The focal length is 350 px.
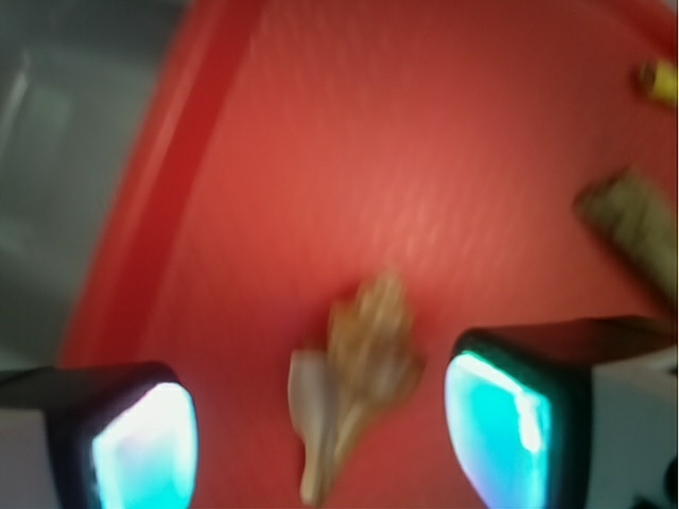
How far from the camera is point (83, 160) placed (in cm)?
12.4

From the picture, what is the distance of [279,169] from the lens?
11.8 centimetres

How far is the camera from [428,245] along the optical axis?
116mm

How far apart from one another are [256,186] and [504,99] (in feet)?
0.295

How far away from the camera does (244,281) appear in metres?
0.118

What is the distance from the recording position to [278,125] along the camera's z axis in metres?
0.118

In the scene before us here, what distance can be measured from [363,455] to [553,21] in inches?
6.61

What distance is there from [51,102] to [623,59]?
0.708ft

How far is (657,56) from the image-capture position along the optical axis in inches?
4.44

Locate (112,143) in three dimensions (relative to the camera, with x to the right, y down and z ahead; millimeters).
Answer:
(-76, -42, 123)

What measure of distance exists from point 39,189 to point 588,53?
20.9 centimetres

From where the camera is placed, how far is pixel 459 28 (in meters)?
0.116

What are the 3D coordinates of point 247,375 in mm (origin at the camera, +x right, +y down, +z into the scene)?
(-26, 40, 119)

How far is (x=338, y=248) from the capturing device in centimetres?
11.7

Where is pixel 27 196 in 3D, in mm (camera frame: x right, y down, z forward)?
(-113, -24, 125)

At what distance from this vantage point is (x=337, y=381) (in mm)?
109

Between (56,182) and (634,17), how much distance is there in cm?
22.9

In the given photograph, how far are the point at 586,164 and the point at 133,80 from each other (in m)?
0.165
